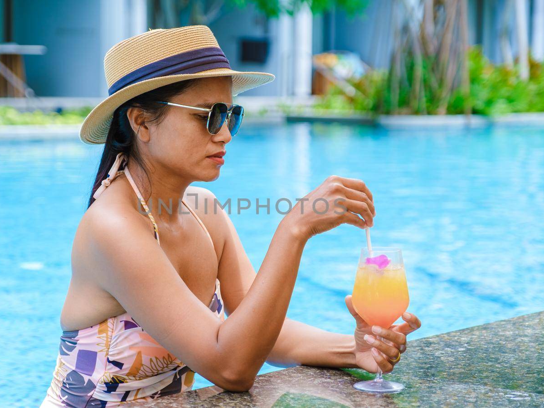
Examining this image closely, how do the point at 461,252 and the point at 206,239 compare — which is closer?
the point at 206,239

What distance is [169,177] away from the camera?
1.99 metres

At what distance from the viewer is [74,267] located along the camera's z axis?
1907 millimetres

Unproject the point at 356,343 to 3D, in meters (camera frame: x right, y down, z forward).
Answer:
(0.20, 0.34, 1.94)

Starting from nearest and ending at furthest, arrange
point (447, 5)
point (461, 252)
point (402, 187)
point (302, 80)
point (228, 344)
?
1. point (228, 344)
2. point (461, 252)
3. point (402, 187)
4. point (447, 5)
5. point (302, 80)

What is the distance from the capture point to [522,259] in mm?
5662

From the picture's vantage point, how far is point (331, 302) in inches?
194

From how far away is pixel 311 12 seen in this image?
16967 millimetres

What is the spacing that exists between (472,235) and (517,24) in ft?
45.6

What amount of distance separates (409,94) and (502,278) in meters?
10.7

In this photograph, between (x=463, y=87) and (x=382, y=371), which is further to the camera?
(x=463, y=87)

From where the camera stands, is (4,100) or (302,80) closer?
(4,100)

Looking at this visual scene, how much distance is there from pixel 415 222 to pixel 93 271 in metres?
5.35

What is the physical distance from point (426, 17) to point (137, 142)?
1373 centimetres

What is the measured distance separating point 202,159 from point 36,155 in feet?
31.8

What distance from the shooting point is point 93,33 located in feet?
61.1

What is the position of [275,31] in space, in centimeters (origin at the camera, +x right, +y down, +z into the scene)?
(9, -465, 2174)

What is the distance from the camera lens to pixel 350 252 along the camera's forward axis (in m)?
6.09

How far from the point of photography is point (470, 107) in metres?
15.3

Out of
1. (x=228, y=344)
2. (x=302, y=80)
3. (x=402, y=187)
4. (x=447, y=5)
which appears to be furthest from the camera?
(x=302, y=80)

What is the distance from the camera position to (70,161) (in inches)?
417

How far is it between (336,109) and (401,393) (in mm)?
16467

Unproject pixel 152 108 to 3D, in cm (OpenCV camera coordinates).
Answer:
(-28, -23, 190)
